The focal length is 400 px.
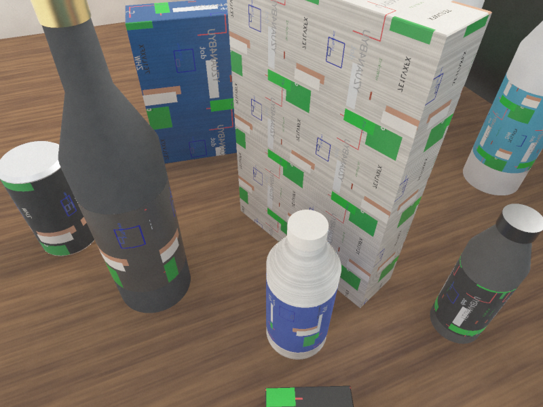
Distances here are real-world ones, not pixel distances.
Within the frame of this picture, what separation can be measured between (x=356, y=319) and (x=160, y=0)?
0.898 metres

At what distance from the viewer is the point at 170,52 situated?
18.89 inches

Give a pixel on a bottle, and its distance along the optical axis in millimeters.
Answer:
(301,286), 304 millimeters

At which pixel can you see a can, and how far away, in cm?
[45, 197], 40.3 cm

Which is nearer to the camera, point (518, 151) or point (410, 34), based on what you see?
point (410, 34)

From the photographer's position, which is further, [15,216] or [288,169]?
[15,216]

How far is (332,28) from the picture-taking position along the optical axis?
0.898ft

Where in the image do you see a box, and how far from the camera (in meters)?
(346, 116), 0.304 meters

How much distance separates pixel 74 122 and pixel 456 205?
46.7 cm

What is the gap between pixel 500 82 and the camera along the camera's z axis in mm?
738

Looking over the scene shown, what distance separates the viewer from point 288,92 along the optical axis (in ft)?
1.115

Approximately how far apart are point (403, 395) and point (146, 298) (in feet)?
0.850

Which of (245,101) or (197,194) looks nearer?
(245,101)

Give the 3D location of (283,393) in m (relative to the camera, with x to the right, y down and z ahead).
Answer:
(0.010, 0.160, 0.337)

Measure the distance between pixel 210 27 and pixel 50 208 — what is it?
0.887ft

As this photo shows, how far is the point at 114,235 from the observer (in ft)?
1.082

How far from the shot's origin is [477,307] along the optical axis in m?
0.352

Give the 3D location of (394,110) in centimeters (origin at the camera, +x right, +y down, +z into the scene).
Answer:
(8.3, -6.3, 27.0)

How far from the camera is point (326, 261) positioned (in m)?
0.305

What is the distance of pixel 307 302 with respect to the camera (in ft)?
1.025
